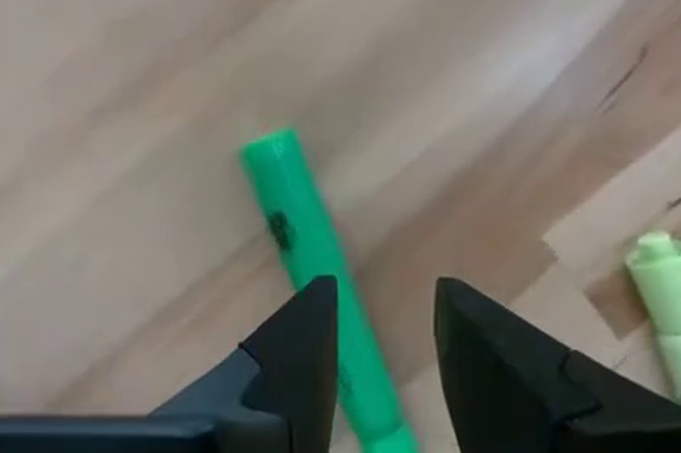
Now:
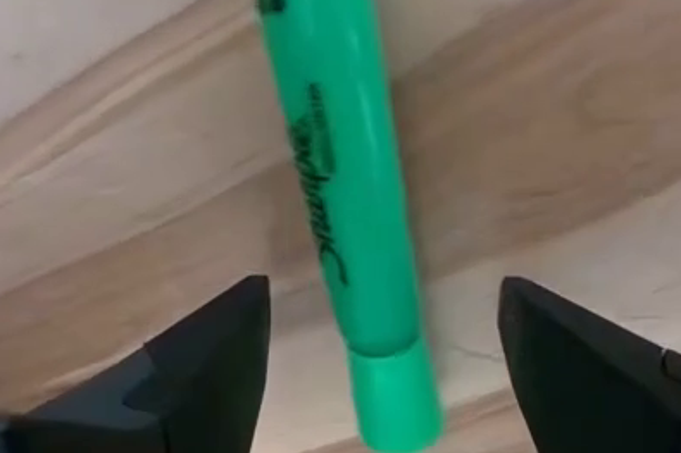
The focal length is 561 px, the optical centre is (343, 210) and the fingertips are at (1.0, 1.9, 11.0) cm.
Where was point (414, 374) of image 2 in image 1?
[405, 452]
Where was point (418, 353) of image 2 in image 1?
[402, 436]
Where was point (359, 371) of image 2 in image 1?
out of view
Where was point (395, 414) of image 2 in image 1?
out of view
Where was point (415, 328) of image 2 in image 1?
[398, 417]
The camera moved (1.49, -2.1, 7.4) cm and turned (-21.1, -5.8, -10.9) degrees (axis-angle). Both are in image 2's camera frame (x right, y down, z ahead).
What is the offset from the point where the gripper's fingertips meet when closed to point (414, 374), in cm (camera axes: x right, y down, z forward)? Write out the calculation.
Same point in image 1: (405, 452)
Lens distortion: small
Corrected for the turn = (405, 452) rotated by (21.1, 5.8, 10.9) degrees = (431, 246)
Shift in y = 246 - 374 = -128 px
Pixels from centre = 246 - 210 = 36 px
Depth = (focal length * move down - pixels from centre * move ahead) / shift = (561 * (-2.1) - 36 * 7.4) / (-128) = (-1178.1 - 266.4) / (-128) = -1444.5 / (-128) = 11.3 cm
Right of the camera = (x - centre x) * depth / focal length = (414 - 343) * 11.3 / 561 = 1.4 cm
Down from the camera = (y - centre y) * depth / focal length = (374 - 210) * 11.3 / 561 = 3.3 cm
Offset = (right, down, depth) - fingertips = (1.4, 3.3, 11.3) - (1.0, 1.9, 11.0) = (0.4, 1.4, 0.3) cm
Between the fingers? maybe
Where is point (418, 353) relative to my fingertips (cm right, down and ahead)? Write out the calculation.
Same point in image 1: (402, 436)
Lens distortion: small
Corrected for the turn = (402, 436) rotated by (21.1, 5.8, 10.9) degrees = (431, 232)
Shift in y = 232 - 353 = -121 px
Pixels from centre = 232 - 210 = 22 px
Depth = (focal length * move down - pixels from centre * move ahead) / shift = (561 * (-2.1) - 22 * 7.4) / (-121) = (-1178.1 - 162.8) / (-121) = -1340.9 / (-121) = 11.1 cm
Right of the camera = (x - centre x) * depth / focal length = (418 - 343) * 11.1 / 561 = 1.5 cm
Down from the camera = (y - centre y) * depth / focal length = (353 - 210) * 11.1 / 561 = 2.8 cm
Offset = (right, down, depth) - fingertips = (1.5, 2.8, 11.1) - (1.0, 1.9, 11.0) = (0.5, 0.9, 0.1) cm
Between the fingers? yes
